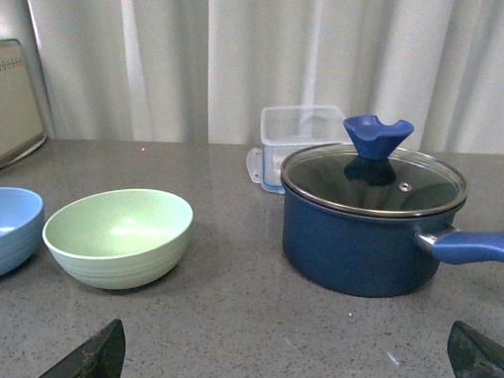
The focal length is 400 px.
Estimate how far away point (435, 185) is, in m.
0.34
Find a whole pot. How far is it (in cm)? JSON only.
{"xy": [357, 239], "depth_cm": 32.0}
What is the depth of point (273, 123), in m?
0.70
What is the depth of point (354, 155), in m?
0.40
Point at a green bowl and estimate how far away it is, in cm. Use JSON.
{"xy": [122, 237], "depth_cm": 41.7}
